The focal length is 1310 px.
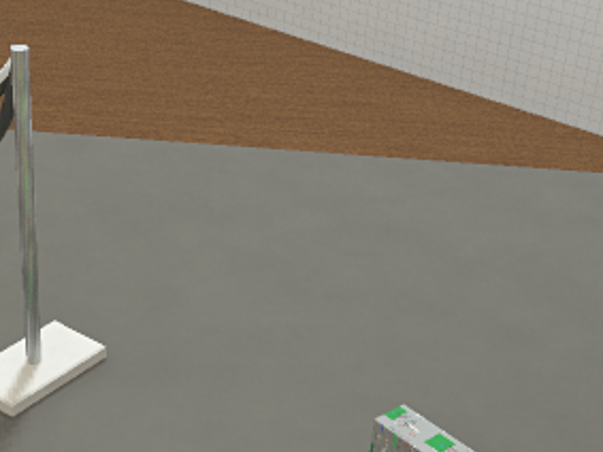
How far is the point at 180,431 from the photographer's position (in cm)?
113.4

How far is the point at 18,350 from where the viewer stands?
1.20 m

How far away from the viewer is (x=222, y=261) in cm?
139.0

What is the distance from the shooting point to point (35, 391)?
45.13 inches

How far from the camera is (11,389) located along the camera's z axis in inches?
45.04
